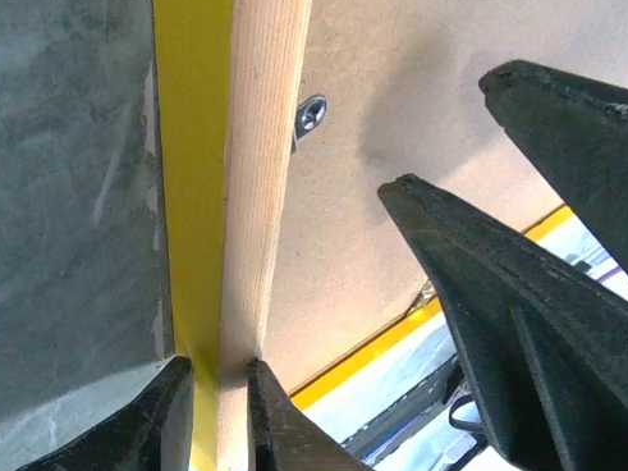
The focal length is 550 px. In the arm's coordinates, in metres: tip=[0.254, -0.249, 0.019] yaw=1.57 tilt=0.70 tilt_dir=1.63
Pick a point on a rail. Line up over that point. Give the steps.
Rail: pixel (212, 183)
Going straight down, the gripper lands at: (219, 367)
Error right in the image ~ -0.002 m
Error up in the image ~ 0.064 m
Image right, in the arm's axes = (cos(yaw), sin(yaw)) = (cos(1.57), sin(1.57)) = (0.001, 1.000)
Image up, in the arm's axes = (-sin(yaw), cos(yaw)) = (-1.000, 0.001)
Move = error right * image right + error up * image up = -0.002 * (0.001, 1.000) + 0.064 * (-1.000, 0.001) = (-0.064, -0.002) m
Target = tip + move = (0.254, -0.249) + (-0.064, -0.002) = (0.190, -0.251) m
Length of the move = sqrt((-0.064)**2 + (-0.002)**2) = 0.064 m
Lined up before moving (within 0.02 m)? 0.064 >= 0.02, so no
